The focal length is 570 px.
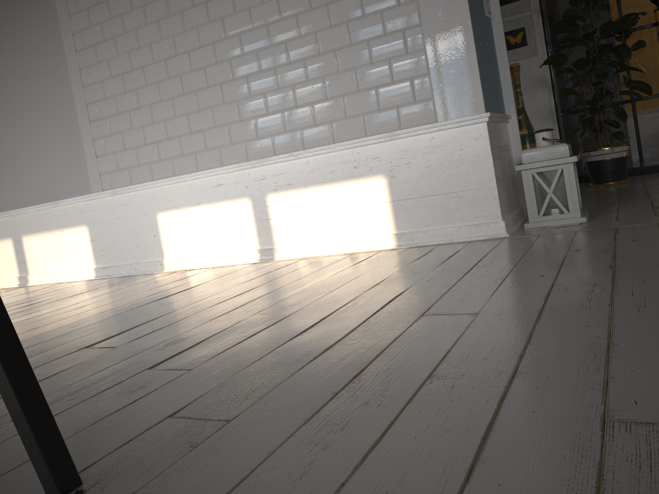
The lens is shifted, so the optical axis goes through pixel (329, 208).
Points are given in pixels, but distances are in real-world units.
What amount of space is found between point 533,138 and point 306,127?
2.54m

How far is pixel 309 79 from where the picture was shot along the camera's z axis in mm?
3074

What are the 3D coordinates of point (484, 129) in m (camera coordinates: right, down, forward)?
(0.74, -0.37, 2.71)

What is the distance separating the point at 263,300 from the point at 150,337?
1.51 ft

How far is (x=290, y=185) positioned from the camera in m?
3.24

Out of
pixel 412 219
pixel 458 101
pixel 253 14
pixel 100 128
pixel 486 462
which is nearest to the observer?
pixel 486 462

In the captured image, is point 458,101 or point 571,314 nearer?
point 571,314

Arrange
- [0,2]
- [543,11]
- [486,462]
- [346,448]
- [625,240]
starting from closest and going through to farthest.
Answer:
[486,462], [346,448], [625,240], [0,2], [543,11]

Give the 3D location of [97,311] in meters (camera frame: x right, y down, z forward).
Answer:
(-1.05, 0.47, 2.58)

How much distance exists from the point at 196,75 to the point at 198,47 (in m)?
0.16

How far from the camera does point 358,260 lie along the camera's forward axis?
2780 mm

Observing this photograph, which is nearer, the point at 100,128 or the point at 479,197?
the point at 479,197

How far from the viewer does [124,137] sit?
374 centimetres

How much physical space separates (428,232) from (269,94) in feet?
3.85

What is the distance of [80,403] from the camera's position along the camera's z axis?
132 cm

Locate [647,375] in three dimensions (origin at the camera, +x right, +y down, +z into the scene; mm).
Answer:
(529, 280, 948)

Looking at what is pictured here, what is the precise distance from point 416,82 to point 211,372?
1896 millimetres

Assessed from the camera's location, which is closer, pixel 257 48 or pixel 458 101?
pixel 458 101

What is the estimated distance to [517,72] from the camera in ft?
16.0

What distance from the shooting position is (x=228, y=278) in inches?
116

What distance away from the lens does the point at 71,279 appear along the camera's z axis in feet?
13.6

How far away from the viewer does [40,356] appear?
1877 mm

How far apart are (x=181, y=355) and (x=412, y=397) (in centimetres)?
80
